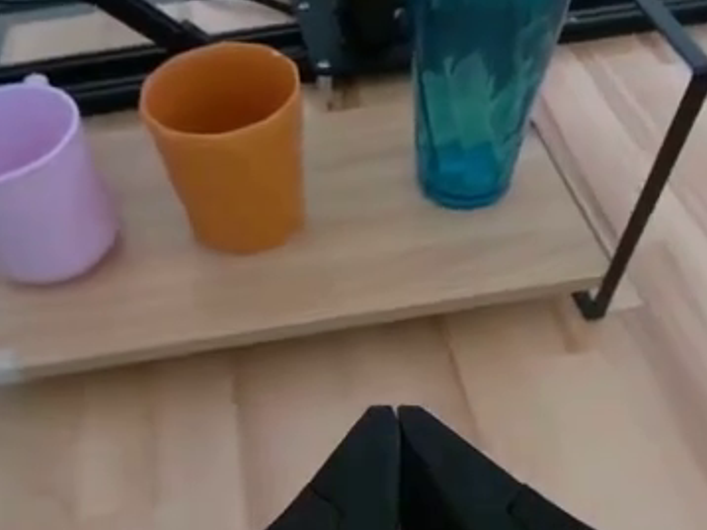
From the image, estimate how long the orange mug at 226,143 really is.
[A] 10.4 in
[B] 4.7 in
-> B
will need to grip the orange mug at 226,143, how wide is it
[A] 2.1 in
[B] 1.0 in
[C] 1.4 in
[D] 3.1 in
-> D
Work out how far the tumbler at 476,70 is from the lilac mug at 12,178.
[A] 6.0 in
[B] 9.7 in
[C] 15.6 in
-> B
